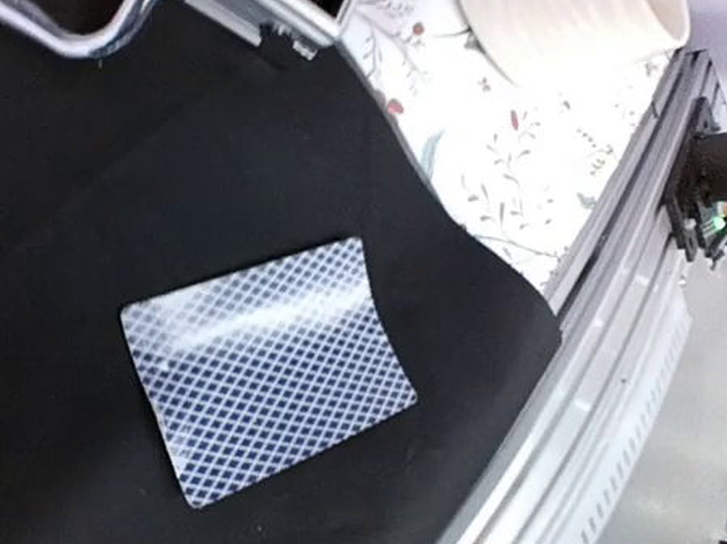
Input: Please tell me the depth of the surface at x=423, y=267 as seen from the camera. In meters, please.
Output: Around 0.205 meters.
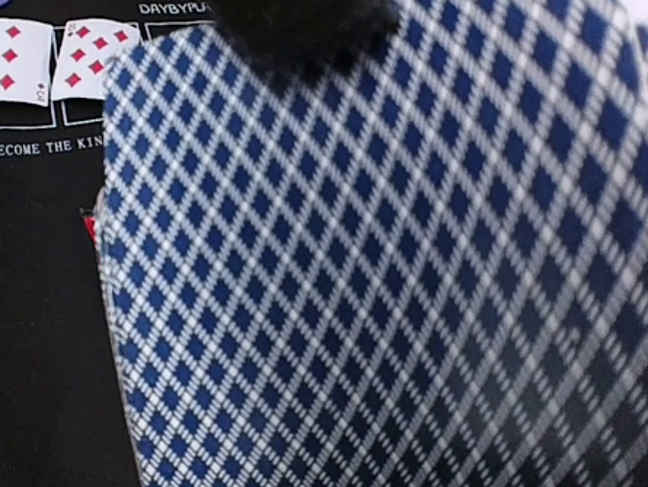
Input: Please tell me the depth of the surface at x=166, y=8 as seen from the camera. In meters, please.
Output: Around 0.371 meters.
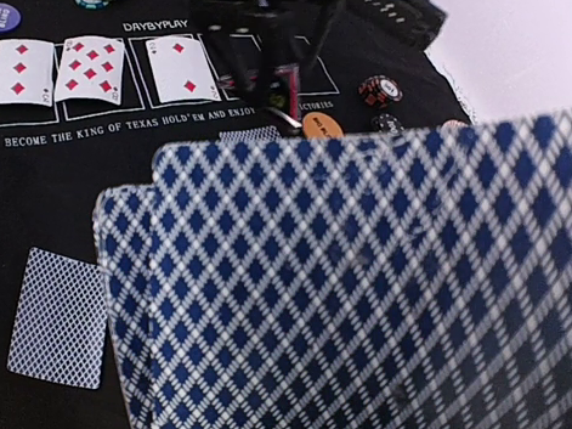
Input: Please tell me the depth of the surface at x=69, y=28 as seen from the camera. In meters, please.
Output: Around 0.341 meters.
